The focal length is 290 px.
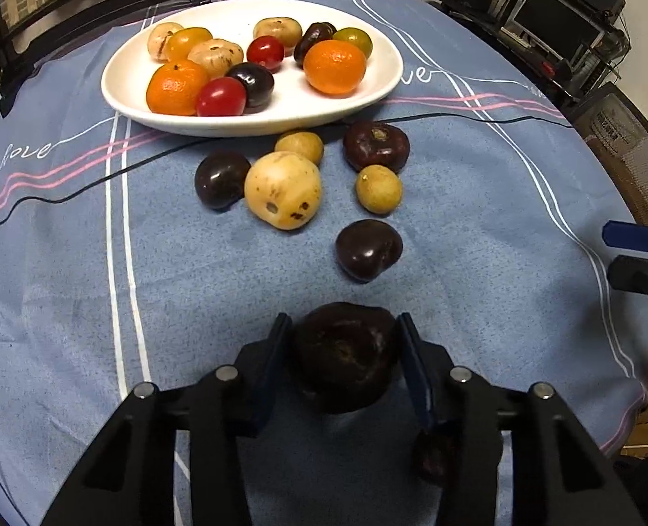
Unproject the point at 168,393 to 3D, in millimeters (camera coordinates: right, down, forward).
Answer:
(-50, 42, 75)

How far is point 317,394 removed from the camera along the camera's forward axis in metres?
0.102

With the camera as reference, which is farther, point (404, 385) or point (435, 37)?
point (435, 37)

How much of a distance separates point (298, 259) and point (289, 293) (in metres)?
0.019

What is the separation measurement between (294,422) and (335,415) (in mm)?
18

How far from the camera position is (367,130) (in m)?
0.162

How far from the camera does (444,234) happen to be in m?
0.158

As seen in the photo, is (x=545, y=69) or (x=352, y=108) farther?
(x=545, y=69)

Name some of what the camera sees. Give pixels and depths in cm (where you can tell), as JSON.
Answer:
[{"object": "white oval plate", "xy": [370, 89]}, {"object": "dark purple fruit", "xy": [345, 361], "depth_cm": 10.3}, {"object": "monitor", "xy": [558, 28]}]

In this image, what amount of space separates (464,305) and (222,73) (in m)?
0.216

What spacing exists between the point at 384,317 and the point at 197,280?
0.090 meters

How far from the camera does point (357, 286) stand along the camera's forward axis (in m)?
0.141

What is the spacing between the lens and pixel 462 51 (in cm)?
27.1

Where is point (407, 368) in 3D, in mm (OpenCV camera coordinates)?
(30, 39, 97)

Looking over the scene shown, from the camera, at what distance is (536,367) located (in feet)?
0.425

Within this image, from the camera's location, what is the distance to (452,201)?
170 millimetres

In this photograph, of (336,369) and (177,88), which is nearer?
(336,369)

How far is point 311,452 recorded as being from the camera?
0.342ft
